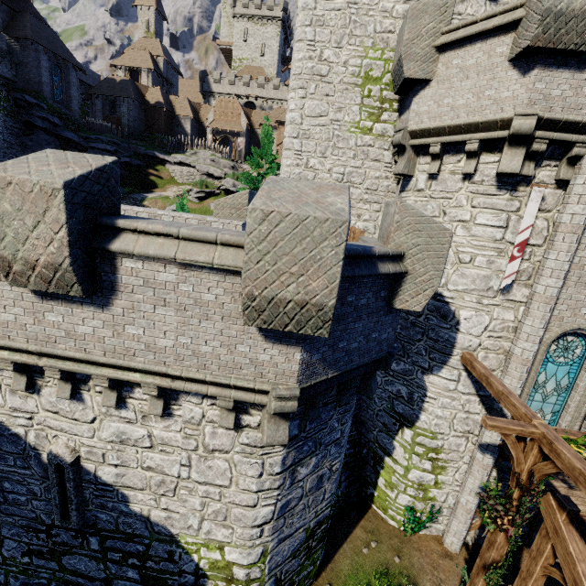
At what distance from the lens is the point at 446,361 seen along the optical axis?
9.67 m

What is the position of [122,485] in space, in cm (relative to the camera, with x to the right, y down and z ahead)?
(-401, 453, 688)

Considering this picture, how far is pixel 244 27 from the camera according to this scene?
198ft

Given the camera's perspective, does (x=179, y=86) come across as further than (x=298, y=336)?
Yes

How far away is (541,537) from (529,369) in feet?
13.8

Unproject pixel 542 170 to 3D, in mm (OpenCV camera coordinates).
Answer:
(6733, -3298, 7906)

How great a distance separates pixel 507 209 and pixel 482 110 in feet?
8.97

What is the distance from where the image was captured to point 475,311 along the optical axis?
905cm

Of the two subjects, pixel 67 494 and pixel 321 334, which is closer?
pixel 321 334

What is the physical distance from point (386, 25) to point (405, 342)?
1115cm

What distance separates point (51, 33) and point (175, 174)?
1862 cm

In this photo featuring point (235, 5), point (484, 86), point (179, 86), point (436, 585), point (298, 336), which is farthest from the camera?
point (179, 86)

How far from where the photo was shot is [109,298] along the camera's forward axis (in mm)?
5086

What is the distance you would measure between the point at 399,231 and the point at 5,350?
8204 mm

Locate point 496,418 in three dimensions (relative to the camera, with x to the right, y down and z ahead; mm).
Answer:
(4327, 2674, 6223)

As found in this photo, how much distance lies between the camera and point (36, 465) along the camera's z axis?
698cm

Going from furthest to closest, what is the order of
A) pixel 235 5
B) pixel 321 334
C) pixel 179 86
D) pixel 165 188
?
pixel 179 86 > pixel 235 5 > pixel 165 188 > pixel 321 334

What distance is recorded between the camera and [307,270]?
13.1 feet

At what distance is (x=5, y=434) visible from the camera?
682 cm

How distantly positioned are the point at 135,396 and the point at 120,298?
2.41 meters

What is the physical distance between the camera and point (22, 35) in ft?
98.3

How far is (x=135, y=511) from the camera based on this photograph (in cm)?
705
